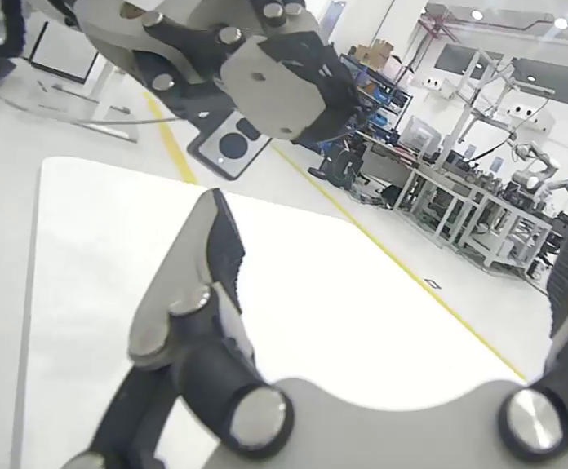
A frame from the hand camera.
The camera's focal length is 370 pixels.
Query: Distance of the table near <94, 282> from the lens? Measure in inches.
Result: 16.7
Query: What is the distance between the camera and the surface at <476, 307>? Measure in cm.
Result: 271.4
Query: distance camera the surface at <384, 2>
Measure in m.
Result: 4.395
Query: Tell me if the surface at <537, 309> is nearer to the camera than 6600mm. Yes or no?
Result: Yes.
